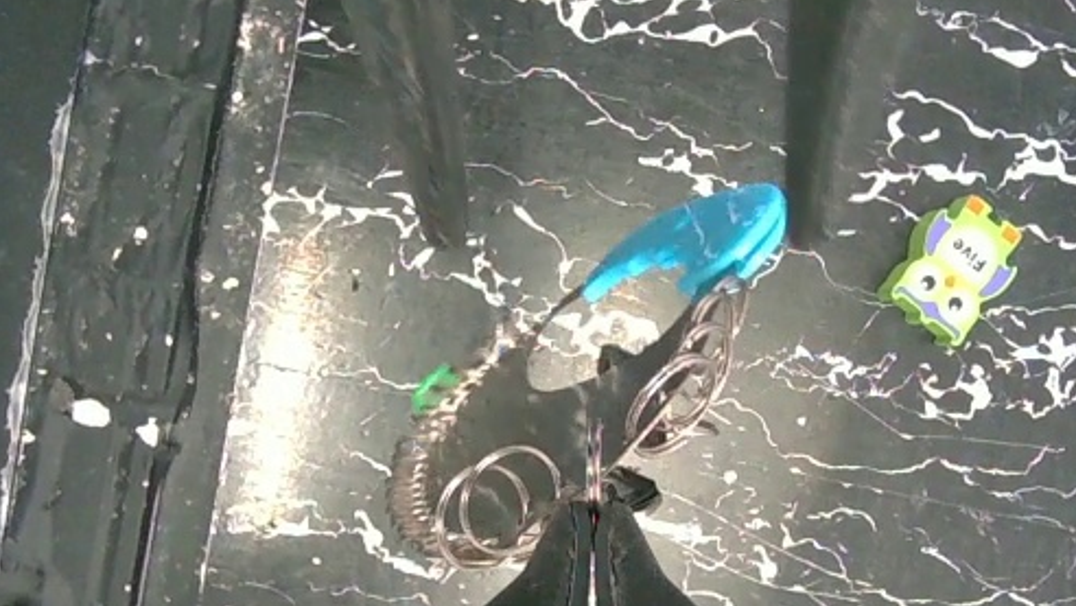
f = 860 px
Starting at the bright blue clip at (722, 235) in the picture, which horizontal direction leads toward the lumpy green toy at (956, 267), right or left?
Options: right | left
right
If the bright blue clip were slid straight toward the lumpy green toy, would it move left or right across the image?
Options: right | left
right
